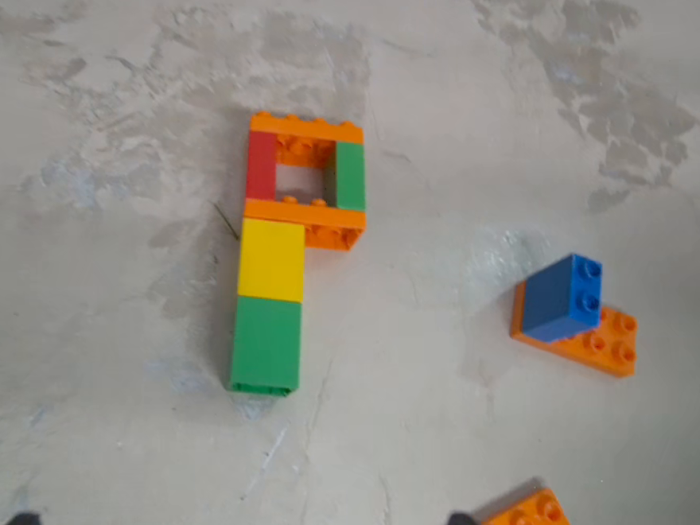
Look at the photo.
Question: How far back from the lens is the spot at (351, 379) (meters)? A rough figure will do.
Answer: 0.29m from the camera.

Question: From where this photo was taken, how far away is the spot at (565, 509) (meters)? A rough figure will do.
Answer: Its depth is about 0.30m.

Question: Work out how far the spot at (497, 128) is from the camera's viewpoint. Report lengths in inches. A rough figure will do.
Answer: It's roughly 14in from the lens.

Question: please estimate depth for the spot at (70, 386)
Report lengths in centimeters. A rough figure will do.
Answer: Its depth is about 24cm.

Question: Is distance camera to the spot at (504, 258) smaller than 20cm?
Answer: no

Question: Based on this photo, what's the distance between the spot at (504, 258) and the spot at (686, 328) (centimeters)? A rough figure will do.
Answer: Estimated: 11cm.

